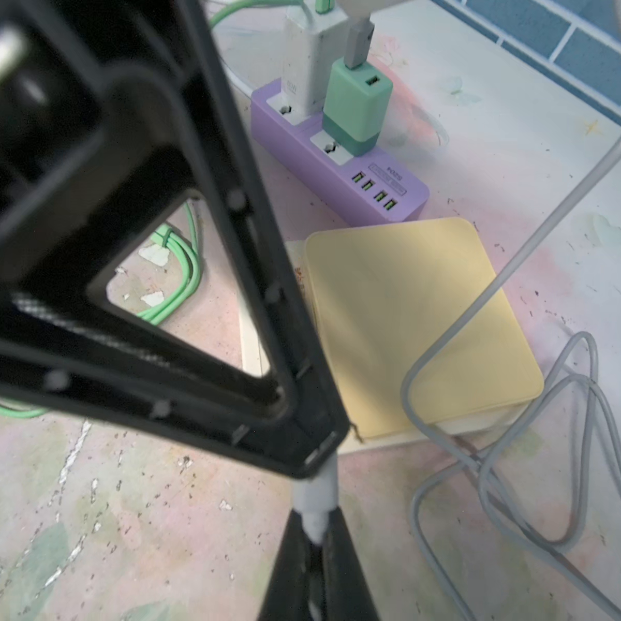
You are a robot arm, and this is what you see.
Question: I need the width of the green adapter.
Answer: 4.4 cm

